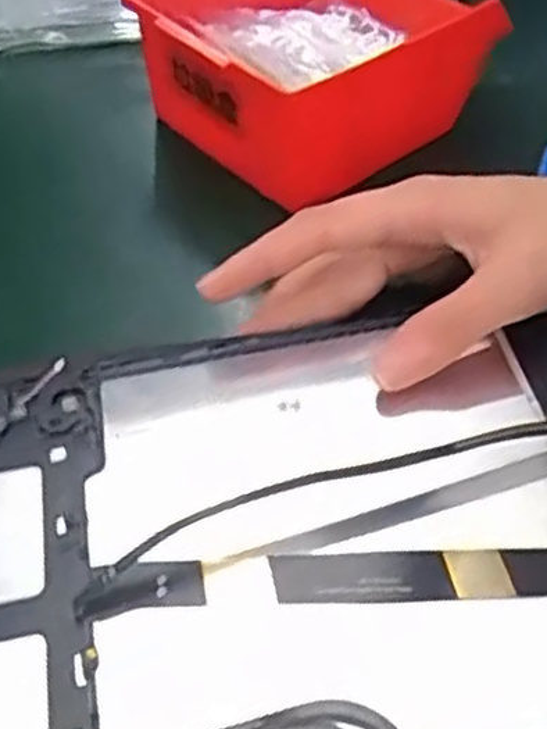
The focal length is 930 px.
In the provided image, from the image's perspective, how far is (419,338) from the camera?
0.947 ft

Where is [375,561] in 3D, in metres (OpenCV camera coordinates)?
(0.028, 0.053, 0.259)

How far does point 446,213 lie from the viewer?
303mm

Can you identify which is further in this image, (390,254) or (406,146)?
(406,146)

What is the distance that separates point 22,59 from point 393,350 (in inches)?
12.38

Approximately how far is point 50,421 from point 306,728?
0.120 metres

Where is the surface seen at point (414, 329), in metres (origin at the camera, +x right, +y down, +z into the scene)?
(0.044, -0.011, 0.289)

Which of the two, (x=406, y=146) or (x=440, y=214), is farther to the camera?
(x=406, y=146)

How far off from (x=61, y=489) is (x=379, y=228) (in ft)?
0.421

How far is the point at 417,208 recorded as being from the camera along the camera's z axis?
30.4cm

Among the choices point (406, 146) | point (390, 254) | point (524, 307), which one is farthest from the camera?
point (406, 146)

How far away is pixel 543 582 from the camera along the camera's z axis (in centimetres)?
25.4

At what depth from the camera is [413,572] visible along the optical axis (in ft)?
0.839

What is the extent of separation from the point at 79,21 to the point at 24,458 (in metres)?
0.300

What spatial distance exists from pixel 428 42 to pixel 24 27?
0.239 meters

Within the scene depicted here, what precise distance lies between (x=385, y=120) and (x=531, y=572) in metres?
0.212

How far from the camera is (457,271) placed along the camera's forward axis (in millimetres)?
335

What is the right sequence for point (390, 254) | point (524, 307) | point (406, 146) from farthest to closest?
point (406, 146), point (390, 254), point (524, 307)

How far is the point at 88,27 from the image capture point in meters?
0.497

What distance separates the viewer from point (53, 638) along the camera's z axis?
253 millimetres

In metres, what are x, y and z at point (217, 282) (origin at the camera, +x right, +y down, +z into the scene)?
(-0.018, -0.027, 0.297)

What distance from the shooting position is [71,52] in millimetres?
497
